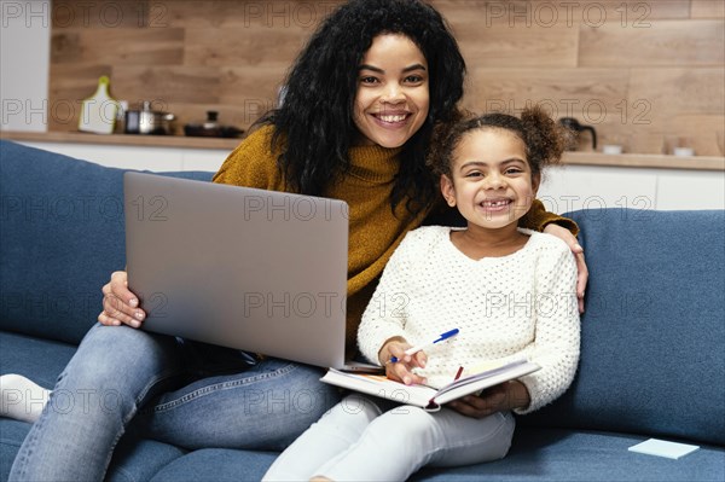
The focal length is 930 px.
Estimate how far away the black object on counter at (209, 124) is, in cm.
360.5
